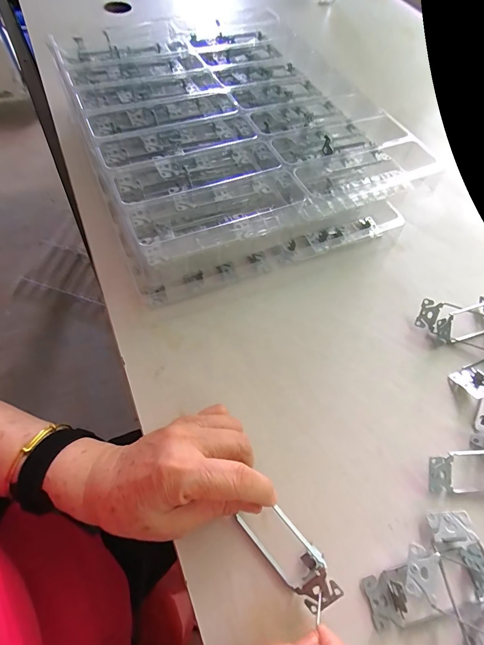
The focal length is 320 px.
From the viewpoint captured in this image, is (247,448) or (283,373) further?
(283,373)

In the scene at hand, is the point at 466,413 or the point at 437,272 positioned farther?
the point at 437,272

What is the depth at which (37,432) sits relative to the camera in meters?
0.271

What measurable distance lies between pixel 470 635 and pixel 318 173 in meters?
0.424

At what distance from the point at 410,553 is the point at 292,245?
311mm

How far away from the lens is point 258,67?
17.76 inches

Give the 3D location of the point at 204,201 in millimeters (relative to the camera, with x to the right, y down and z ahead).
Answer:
(-38, -122, 325)

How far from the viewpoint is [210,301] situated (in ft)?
1.196

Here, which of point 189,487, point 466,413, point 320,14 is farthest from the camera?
point 320,14

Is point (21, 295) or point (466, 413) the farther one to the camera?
point (21, 295)

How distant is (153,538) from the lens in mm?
232

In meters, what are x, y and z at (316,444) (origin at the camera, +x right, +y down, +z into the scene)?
(0.069, 0.113, 0.301)

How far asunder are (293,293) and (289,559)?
254 mm

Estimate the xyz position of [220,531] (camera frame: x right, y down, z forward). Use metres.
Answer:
(-0.017, 0.167, 0.259)

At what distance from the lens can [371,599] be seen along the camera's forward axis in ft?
0.803

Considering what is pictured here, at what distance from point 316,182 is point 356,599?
1.284ft

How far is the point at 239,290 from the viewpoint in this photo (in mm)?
372

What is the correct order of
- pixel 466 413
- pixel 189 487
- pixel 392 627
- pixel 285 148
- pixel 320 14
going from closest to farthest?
1. pixel 189 487
2. pixel 392 627
3. pixel 466 413
4. pixel 285 148
5. pixel 320 14

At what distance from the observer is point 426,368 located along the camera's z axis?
0.342 metres

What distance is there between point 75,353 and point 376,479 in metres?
1.041

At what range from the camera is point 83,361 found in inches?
41.57

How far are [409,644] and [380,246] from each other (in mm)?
385

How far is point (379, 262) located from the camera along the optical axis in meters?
0.409
